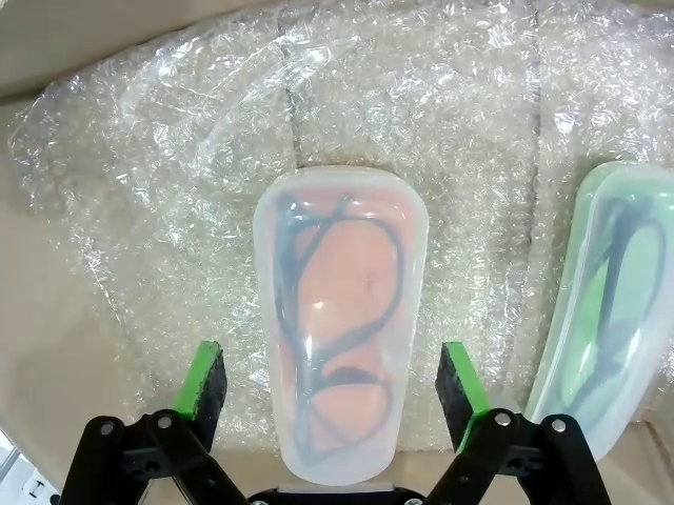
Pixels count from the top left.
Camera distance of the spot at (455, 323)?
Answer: Looks like 16.5 cm.
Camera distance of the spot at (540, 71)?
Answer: Looks like 11.3 cm.
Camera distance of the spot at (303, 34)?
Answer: Looks like 11.8 cm.
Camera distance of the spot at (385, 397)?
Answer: Looks like 17.6 cm.
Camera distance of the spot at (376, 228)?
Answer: Looks like 14.1 cm.
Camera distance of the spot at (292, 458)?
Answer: Looks like 19.9 cm.
